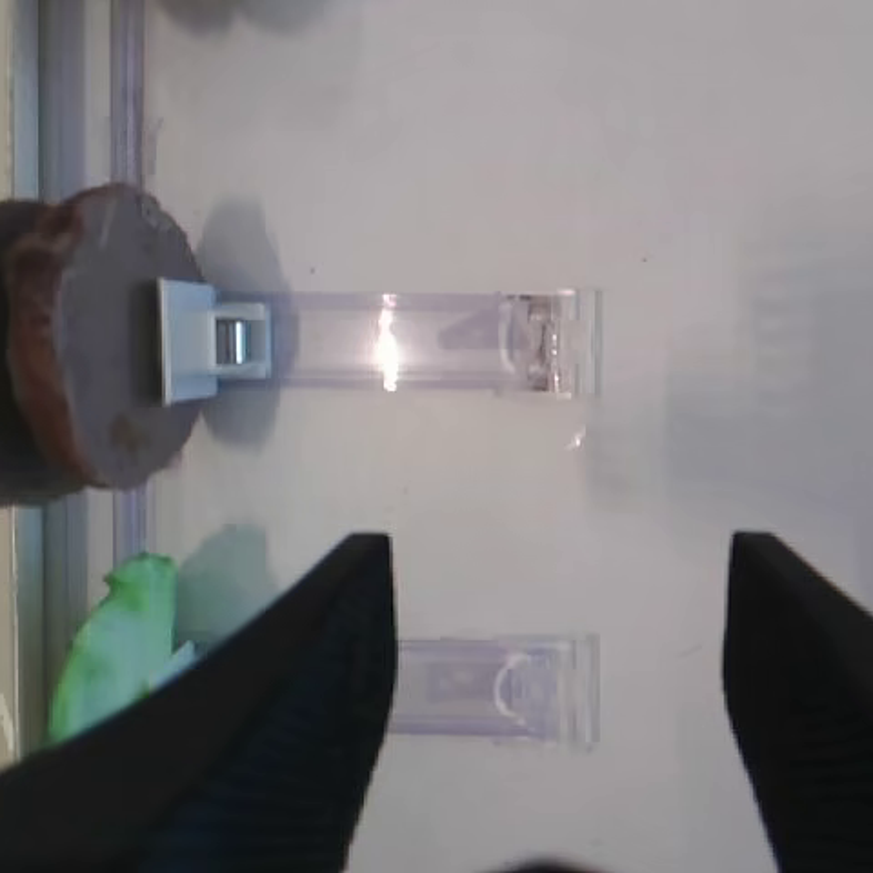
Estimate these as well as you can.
Q1. Suppose a robot must pull the brown meat patty, not push it, so it lines up with the image centre. Which side of the brown meat patty should the gripper hold, left or right?
A1. right

Q2. Which border of the frame, right or left, lies furthest from the lettuce leaf?
A2. right

Q3. Is the left half of the image free of the lettuce leaf?
A3. no

Q4. Starting at the middle of the photo, does the path to the brown meat patty head towards or away from the left border?
A4. towards

